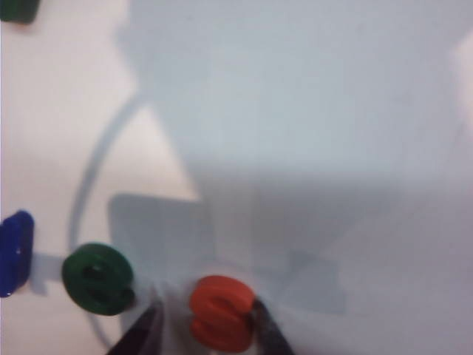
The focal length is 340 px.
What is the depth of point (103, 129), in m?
0.090
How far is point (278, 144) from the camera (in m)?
0.083
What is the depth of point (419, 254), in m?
0.085
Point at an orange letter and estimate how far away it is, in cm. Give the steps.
Pixel: (220, 303)
Opposite edges: (193, 311), (249, 315)
Size in the image = √((249 - 193)² + (315 - 311)²) = 56 px
True size ≈ 1.6 cm
Depth = focal length · true size / size in the image = 340 · 1.6 / 56 = 9.7 cm
